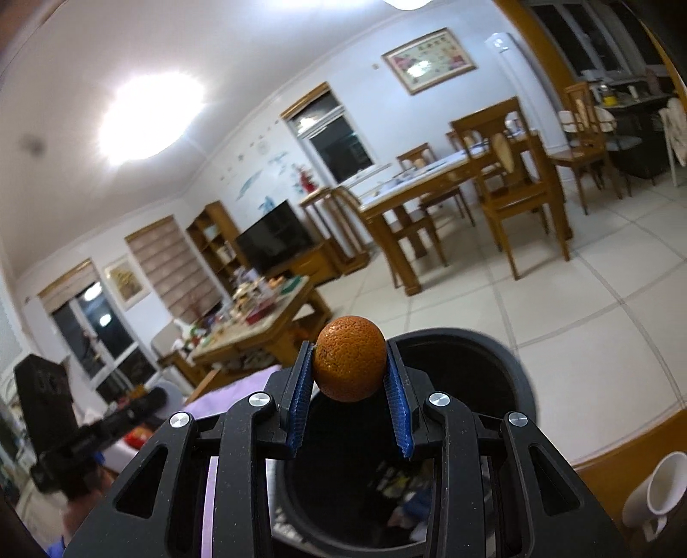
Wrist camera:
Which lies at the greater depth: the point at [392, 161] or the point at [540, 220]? The point at [392, 161].
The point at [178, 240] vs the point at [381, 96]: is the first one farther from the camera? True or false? True.
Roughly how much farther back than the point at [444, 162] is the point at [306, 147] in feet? About 5.4 feet.
